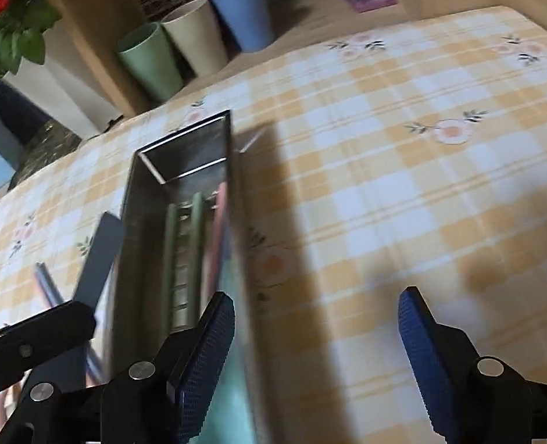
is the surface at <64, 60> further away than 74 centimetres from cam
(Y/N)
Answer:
N
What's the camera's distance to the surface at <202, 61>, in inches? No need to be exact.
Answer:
Approximately 18 inches.
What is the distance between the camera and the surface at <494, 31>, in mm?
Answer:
Looks like 307 millimetres.
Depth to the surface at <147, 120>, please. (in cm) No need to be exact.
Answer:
That's 42 centimetres.
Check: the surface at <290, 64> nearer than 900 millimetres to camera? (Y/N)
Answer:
Y
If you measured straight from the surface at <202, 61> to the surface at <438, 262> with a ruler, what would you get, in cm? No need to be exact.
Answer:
42 centimetres
